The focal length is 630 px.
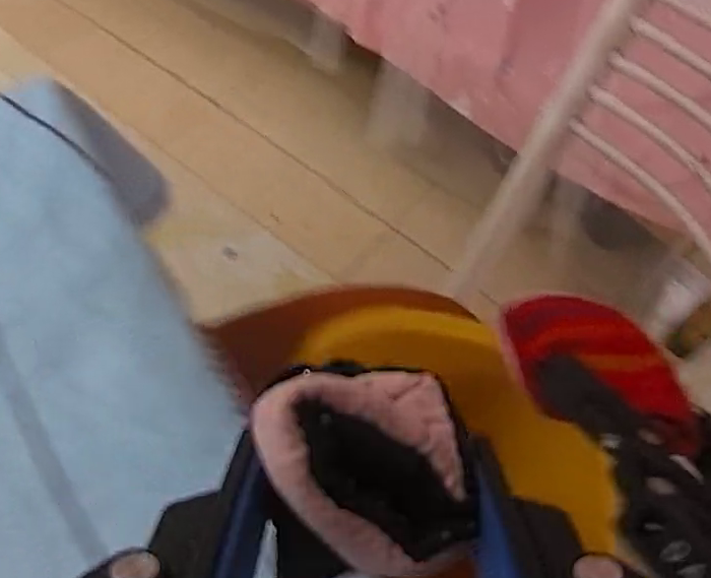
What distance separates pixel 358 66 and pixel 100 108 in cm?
66.0

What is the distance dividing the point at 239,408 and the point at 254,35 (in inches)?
59.91

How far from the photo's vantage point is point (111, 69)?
1382 mm

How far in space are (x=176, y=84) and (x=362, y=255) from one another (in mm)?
625

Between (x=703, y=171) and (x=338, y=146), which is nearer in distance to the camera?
(x=703, y=171)

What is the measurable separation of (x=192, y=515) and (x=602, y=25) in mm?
491

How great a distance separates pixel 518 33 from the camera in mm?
1070

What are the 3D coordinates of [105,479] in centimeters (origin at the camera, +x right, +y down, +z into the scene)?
(-8.7, 6.5, 19.8)

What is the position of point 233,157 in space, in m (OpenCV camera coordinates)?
(-0.262, -0.282, 1.310)

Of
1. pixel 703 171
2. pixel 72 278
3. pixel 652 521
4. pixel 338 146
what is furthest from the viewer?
pixel 338 146

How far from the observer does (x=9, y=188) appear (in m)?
0.25

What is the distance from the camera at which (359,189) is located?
133.3cm

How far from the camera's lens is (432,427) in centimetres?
11.4

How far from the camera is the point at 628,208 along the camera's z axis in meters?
1.12

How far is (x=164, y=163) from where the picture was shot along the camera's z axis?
1261mm

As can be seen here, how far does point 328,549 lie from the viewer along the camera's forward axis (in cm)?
11.1

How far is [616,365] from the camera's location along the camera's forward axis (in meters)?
0.22

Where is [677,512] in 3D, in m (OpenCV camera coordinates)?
(0.086, 0.059, 0.143)

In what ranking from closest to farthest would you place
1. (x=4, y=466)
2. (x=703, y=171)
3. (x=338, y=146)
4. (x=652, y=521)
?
(x=652, y=521) → (x=4, y=466) → (x=703, y=171) → (x=338, y=146)

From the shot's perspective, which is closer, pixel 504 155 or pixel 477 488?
pixel 477 488

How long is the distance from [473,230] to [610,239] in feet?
1.13

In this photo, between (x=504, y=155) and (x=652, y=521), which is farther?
(x=504, y=155)

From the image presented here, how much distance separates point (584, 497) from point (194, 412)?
0.934 feet
